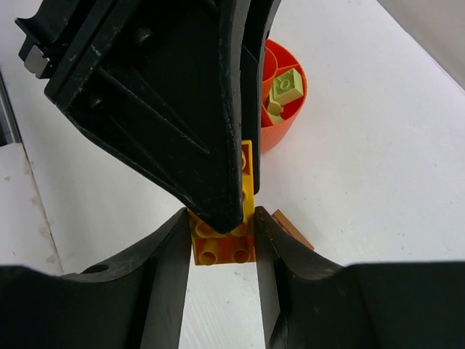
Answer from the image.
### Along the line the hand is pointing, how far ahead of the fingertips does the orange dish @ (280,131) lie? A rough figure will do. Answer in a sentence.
The forward distance from the fingertips along the gripper's axis to the orange dish @ (280,131) is 7 inches.

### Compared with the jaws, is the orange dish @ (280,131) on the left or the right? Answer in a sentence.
With the gripper as reference, the orange dish @ (280,131) sits to the right.

